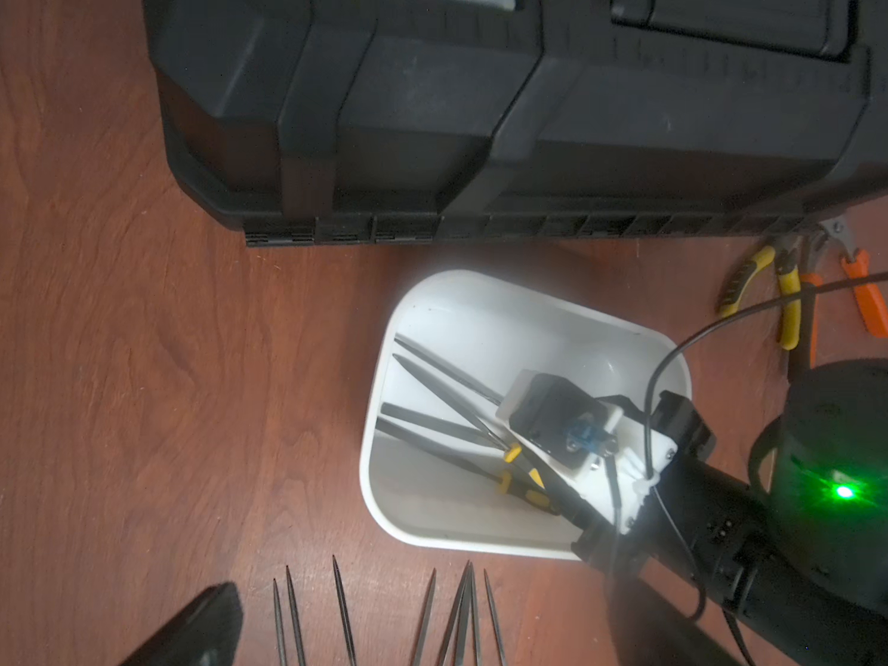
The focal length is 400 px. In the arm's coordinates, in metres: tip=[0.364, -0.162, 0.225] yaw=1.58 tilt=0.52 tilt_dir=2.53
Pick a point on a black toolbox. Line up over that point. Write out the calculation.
Black toolbox: at (359, 120)
Where the gripper would land: (338, 424)
Offset right in the picture ~ -0.009 m (as if seen from straight overhead; perspective puts the point's pixel right of the landing spot)
Offset up in the picture ~ 0.120 m
Picture right, in the arm's axes = (cos(yaw), sin(yaw)) = (cos(1.58), sin(1.58)) = (-0.009, 1.000)
Picture up, in the arm's axes = (-sin(yaw), cos(yaw)) = (-1.000, -0.009)
Move = offset right * picture right + offset up * picture up = -0.009 * (-0.009, 1.000) + 0.120 * (-1.000, -0.009) = (-0.120, -0.010) m
Target = tip + move = (0.364, -0.162) + (-0.120, -0.010) = (0.244, -0.172) m
Length of the move = sqrt((-0.120)**2 + (-0.010)**2) = 0.120 m
Lined up already (within 0.02 m)? 0.120 >= 0.02, so no
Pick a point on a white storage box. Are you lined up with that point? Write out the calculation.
White storage box: at (498, 329)
Where the gripper would land: (338, 424)
Offset right in the picture ~ 0.128 m
Offset up in the picture ~ 0.066 m
Picture right, in the arm's axes = (cos(yaw), sin(yaw)) = (cos(1.58), sin(1.58)) = (-0.009, 1.000)
Picture up, in the arm's axes = (-sin(yaw), cos(yaw)) = (-1.000, -0.009)
Move = offset right * picture right + offset up * picture up = 0.128 * (-0.009, 1.000) + 0.066 * (-1.000, -0.009) = (-0.067, 0.127) m
Target = tip + move = (0.364, -0.162) + (-0.067, 0.127) = (0.297, -0.035) m
Length of the move = sqrt((-0.067)**2 + 0.127**2) = 0.144 m
Lined up (within 0.02 m)? 0.144 >= 0.02, so no
